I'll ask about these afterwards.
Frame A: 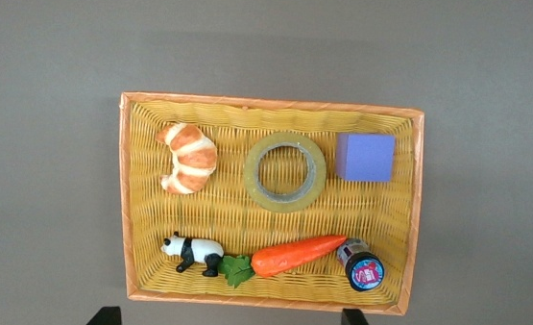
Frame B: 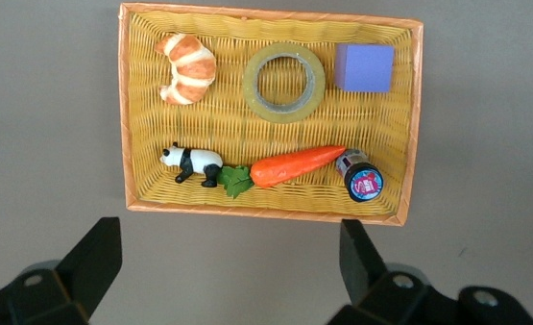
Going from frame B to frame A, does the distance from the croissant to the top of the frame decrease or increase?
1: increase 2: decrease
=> 1
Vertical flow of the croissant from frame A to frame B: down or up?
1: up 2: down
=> 1
